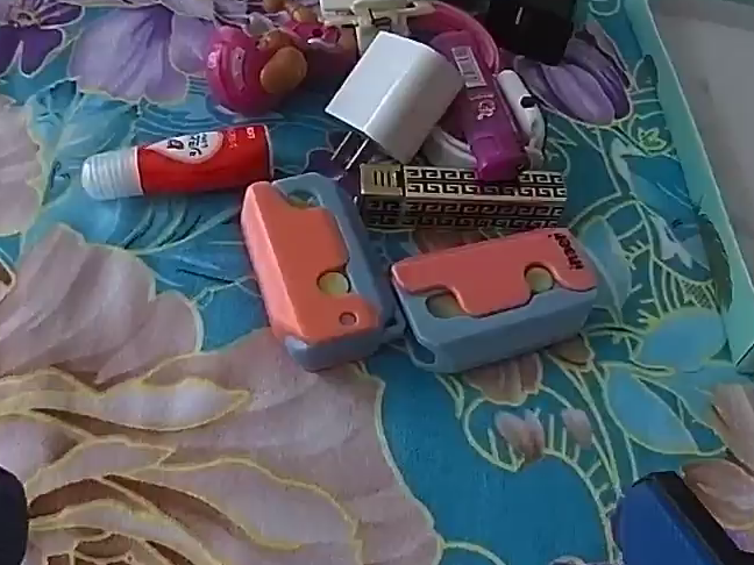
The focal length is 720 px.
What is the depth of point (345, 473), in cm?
21.8
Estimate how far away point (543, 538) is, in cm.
20.4
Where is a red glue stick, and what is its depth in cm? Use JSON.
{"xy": [205, 159], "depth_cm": 27.0}
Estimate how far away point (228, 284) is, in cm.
25.6
